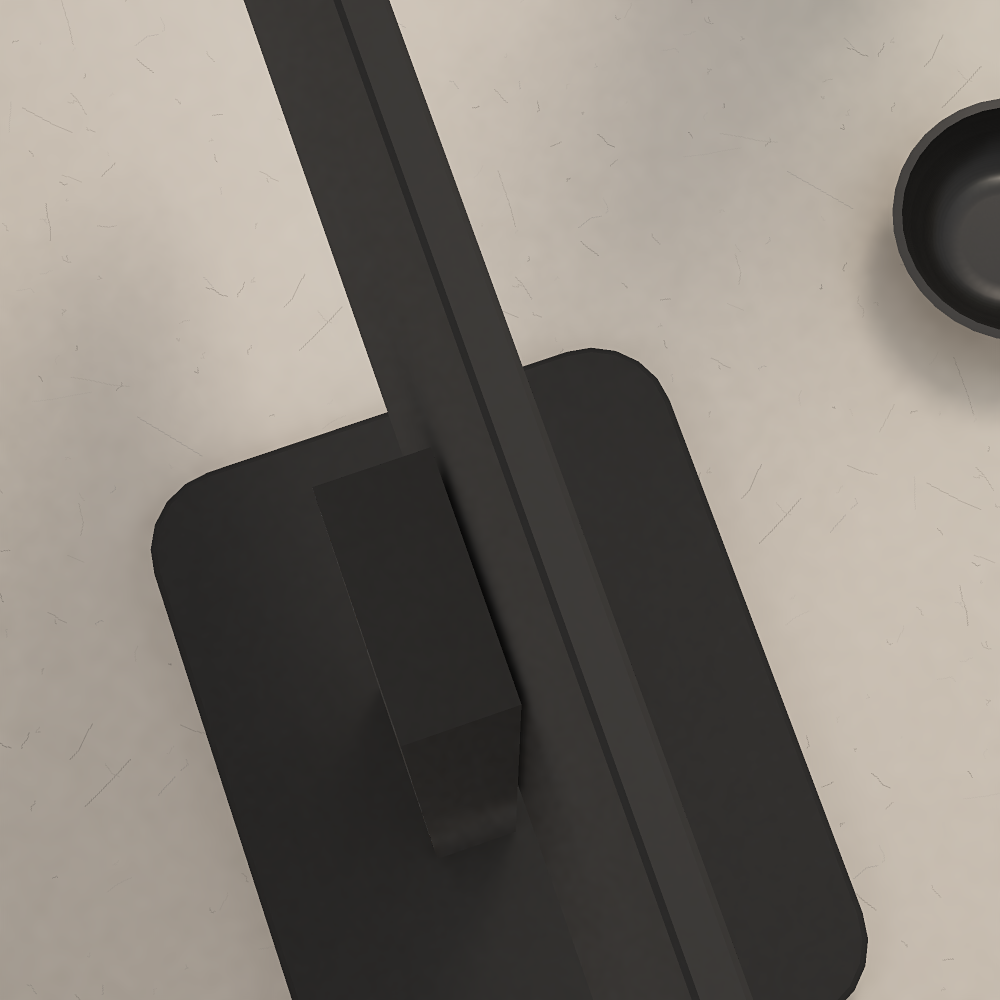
Need depth of the surface at (801,958) from the camera.
A) 138.4 cm
B) 74.0 cm
C) 39.5 cm
D) 21.1 cm
-> B
Give an estimate of the distance between the surface at (801,958) and the surface at (637,651).
A) 5.2 cm
B) 10.4 cm
-> B
What's the depth of the surface at (311,891) in this frame?
A) 24.8 cm
B) 42.9 cm
C) 74.4 cm
D) 129.0 cm
-> C
How much distance separates the camera from the surface at (821,58)?
A) 21.2 cm
B) 33.2 cm
C) 81.4 cm
D) 52.0 cm
-> C
Pick the nearer of the surface at (637,651) and the surface at (423,112).
A) the surface at (637,651)
B) the surface at (423,112)
-> B
What distance is the surface at (425,846) from the camera at?
A) 35.1 cm
B) 74.7 cm
-> B
